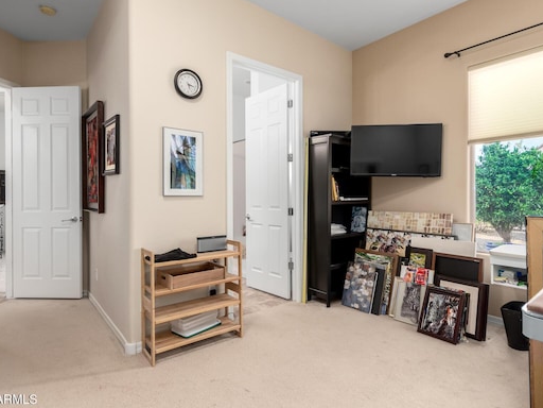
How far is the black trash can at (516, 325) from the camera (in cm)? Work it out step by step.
Edge pixels: (512, 300), (517, 350)
True span ≈ 36.5 cm
Span in pixels = √((517 - 512)² + (350 - 300)²) = 50 px
Focal length ≈ 350 px
Distance = focal length × true span / span in pixels = 350 × 36.5 / 50 = 255.5 cm
